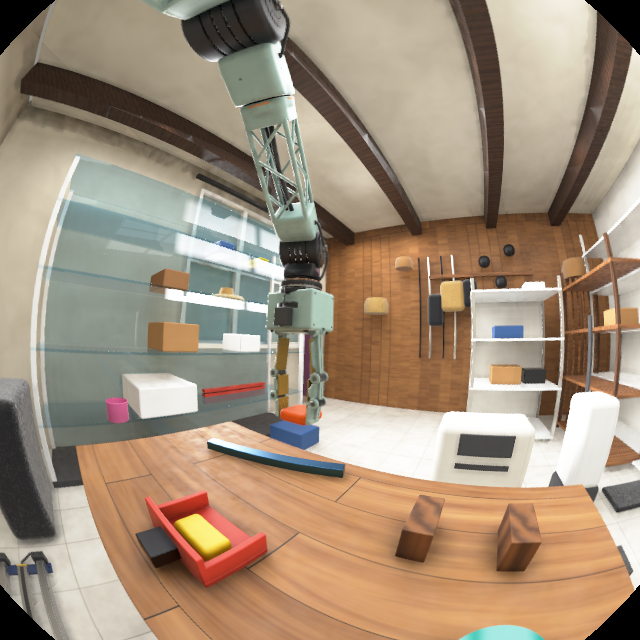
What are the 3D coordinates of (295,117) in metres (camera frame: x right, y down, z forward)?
(-0.041, -0.338, 0.321)

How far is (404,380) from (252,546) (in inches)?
144.08

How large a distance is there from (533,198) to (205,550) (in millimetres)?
4100

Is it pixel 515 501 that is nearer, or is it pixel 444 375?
pixel 515 501

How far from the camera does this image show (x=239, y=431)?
0.714 meters

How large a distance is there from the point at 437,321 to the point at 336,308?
1.784 m

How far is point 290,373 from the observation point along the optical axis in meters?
3.640

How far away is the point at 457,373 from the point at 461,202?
2396 millimetres

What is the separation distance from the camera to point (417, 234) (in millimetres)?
3567

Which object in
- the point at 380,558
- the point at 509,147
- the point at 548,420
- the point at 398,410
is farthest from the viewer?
the point at 398,410

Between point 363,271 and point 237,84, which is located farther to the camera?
point 363,271

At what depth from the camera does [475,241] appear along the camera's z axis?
10.097 feet

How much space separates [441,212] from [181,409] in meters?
3.949

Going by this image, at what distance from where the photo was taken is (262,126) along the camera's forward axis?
11.74 inches

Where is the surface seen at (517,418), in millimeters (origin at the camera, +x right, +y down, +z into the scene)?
(1080, 538, 994)

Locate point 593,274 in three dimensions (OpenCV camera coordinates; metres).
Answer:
(2.430, -0.404, 1.230)

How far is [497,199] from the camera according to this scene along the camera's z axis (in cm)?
219.8

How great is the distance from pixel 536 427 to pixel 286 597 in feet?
10.411

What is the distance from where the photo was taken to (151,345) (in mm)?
1738

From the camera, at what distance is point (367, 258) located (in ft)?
13.333

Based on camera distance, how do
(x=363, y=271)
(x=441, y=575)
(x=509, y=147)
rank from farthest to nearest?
(x=363, y=271), (x=509, y=147), (x=441, y=575)

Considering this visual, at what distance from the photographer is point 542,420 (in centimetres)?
214.7

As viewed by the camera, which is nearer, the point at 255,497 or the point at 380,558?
the point at 380,558
